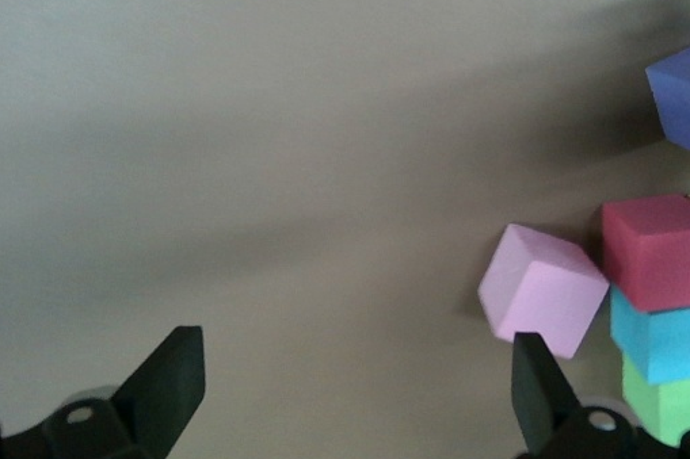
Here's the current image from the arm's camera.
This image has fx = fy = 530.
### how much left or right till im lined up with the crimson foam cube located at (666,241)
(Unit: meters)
Right: 0.194 meters.

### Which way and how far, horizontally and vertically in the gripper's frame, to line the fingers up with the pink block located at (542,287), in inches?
Right: 4.4 inches / down: 1.6 inches.

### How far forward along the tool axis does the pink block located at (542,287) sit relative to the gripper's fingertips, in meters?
0.186 meters.

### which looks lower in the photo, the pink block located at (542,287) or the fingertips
The fingertips.

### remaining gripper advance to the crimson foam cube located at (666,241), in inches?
7.3 inches.

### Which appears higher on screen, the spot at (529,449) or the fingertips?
The fingertips.

